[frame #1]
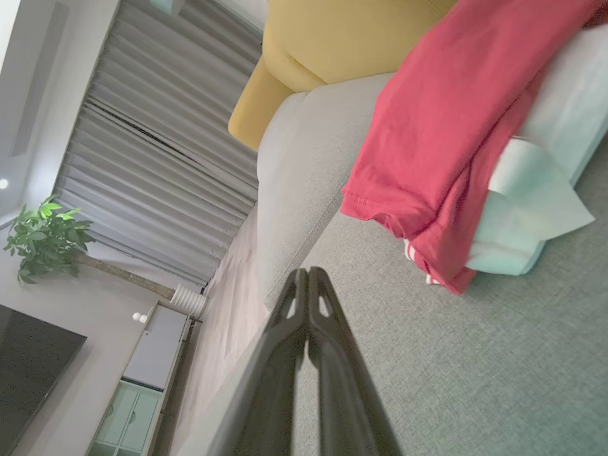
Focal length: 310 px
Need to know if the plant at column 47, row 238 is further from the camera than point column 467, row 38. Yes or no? Yes.
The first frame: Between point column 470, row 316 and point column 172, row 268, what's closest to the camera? Point column 470, row 316, by the look of it.
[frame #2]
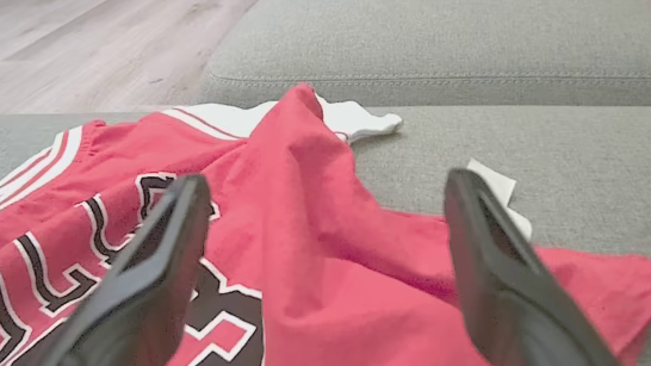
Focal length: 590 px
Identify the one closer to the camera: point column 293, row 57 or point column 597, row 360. Point column 597, row 360 is closest.
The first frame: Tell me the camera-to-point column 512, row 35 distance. The depth is 0.17 meters.
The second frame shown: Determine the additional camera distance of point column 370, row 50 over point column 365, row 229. by 0.34 meters
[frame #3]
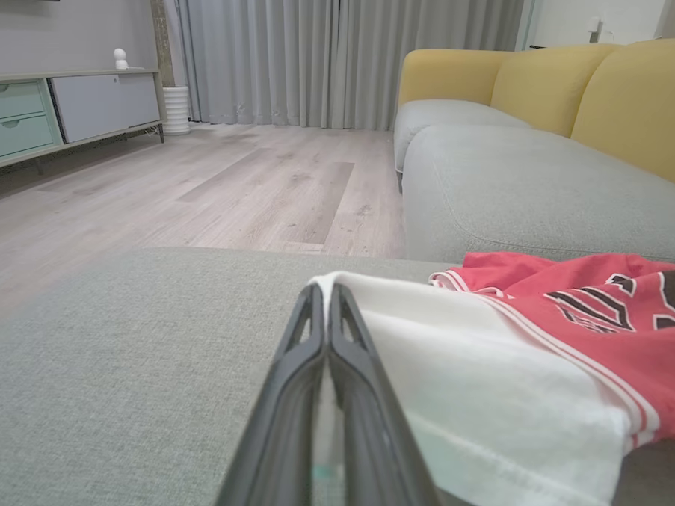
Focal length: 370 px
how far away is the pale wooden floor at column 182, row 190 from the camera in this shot That's 1.73 meters.
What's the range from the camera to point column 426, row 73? It's about 2.53 meters away.
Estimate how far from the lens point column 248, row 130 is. 3.27 meters, roughly.
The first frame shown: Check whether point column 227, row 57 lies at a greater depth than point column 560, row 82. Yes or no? Yes.
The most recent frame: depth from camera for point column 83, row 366 That's 0.23 meters.
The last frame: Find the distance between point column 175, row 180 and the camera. I'd estimate 1.86 meters.
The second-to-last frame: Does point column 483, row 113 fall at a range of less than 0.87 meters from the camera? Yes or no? Yes.
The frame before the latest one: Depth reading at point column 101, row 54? It's 1.69 meters away.
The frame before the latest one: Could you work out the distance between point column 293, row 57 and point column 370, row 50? approx 0.08 meters
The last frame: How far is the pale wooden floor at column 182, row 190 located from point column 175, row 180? 0.18 meters or so.
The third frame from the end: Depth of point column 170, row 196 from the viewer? About 3.72 meters from the camera.
